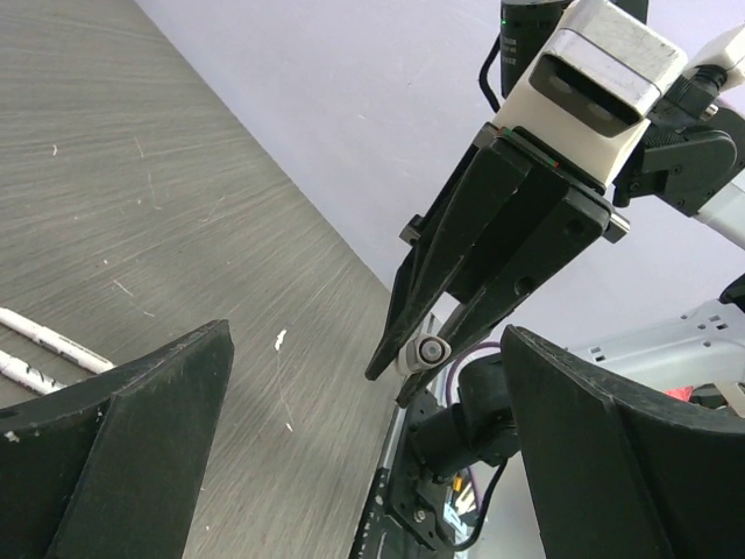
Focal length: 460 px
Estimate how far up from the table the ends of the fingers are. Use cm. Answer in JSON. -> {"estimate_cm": 20}
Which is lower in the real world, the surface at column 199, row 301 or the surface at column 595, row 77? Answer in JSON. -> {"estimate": "surface at column 199, row 301"}
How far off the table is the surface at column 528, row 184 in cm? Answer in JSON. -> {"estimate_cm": 27}
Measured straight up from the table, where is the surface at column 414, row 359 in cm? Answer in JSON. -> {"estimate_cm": 19}
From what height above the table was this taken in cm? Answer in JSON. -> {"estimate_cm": 28}
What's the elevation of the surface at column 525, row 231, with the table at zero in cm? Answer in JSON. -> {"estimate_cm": 25}
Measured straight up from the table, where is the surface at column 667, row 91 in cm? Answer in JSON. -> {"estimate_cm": 32}
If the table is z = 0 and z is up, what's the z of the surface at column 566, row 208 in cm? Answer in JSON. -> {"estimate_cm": 27}
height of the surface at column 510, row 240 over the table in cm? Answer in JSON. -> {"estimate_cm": 25}
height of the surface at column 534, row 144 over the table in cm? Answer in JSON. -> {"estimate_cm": 28}
